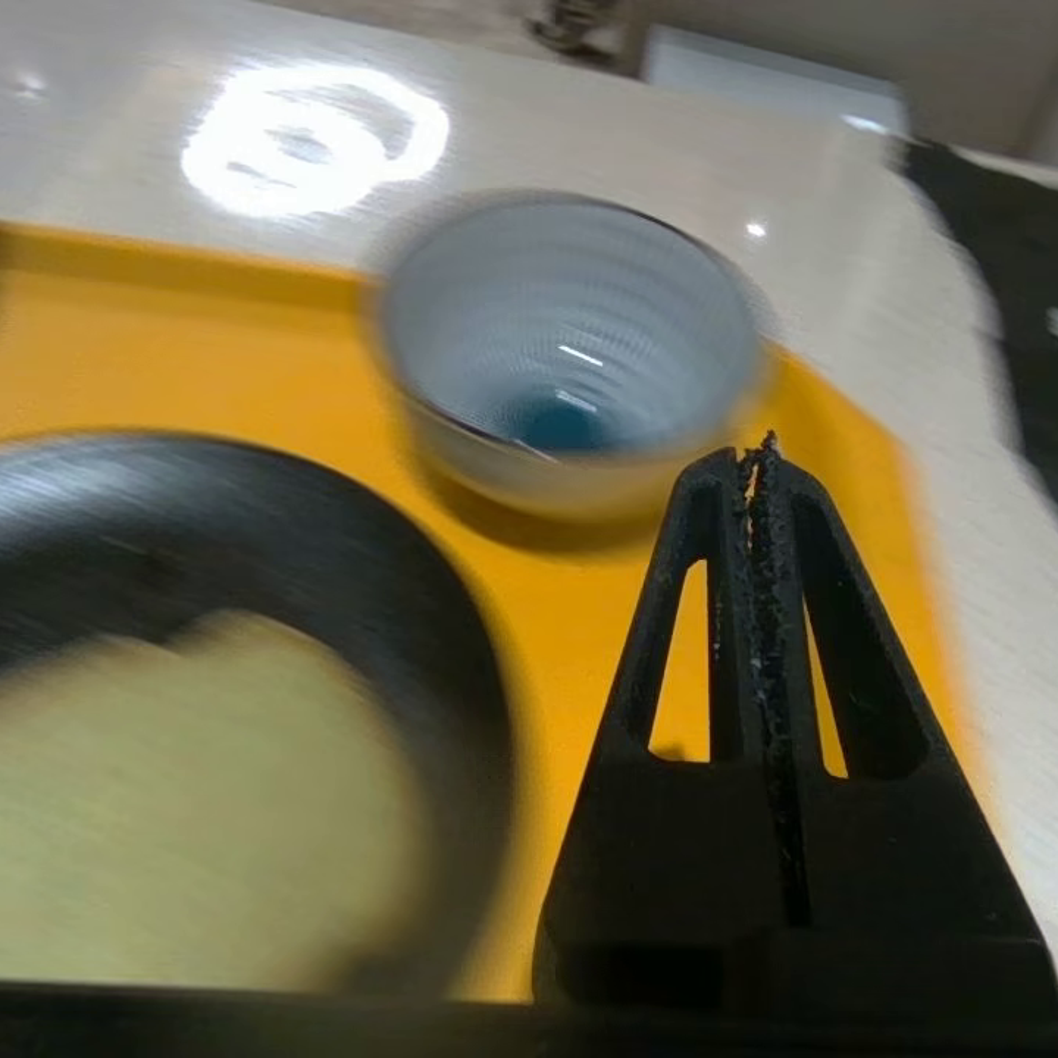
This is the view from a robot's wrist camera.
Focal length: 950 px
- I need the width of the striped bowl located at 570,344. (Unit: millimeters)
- 112 mm
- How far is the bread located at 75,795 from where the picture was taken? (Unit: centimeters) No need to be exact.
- 20 cm
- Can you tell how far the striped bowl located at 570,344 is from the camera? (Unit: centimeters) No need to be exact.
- 32 cm
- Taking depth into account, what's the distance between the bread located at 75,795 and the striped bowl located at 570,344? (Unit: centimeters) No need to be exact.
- 19 cm
